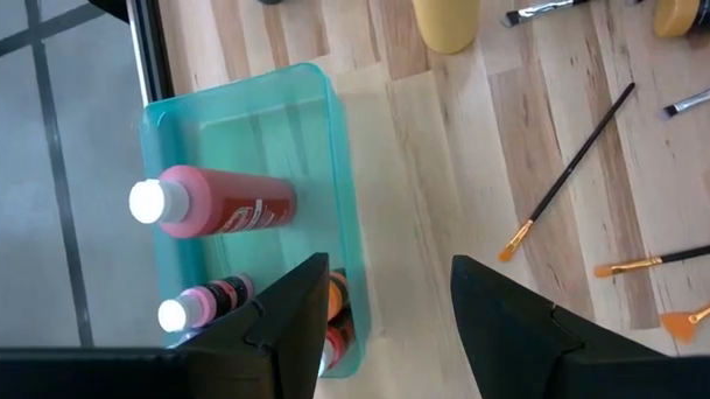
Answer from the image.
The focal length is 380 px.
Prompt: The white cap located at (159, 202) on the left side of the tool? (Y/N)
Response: Y

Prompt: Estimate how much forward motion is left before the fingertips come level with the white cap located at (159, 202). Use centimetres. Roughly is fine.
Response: Counting only the direction the gripper points, the white cap located at (159, 202) is ahead of the jaw tips by 12 cm.

